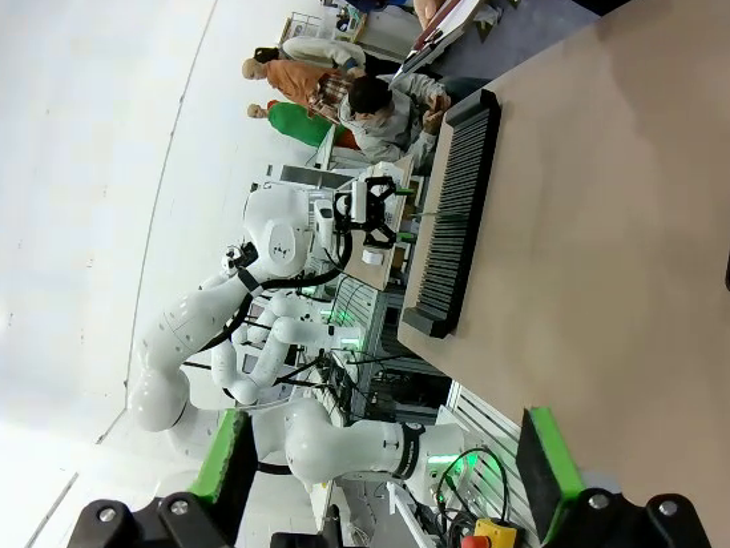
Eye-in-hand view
Q: So how far is the spot at pixel (447, 418) from the spot at pixel (431, 248)?
[A] 0.20 m
[B] 0.41 m
[C] 1.70 m
[D] 0.84 m
A: B
Q: From the camera, how far is the spot at pixel (96, 265)?
[A] 4.67 m
[B] 8.02 m
[C] 13.76 m
A: A
Q: Between the spot at pixel (13, 87) and the spot at pixel (96, 265), what's the distance?
[A] 2.38 m
[B] 4.66 m
A: A
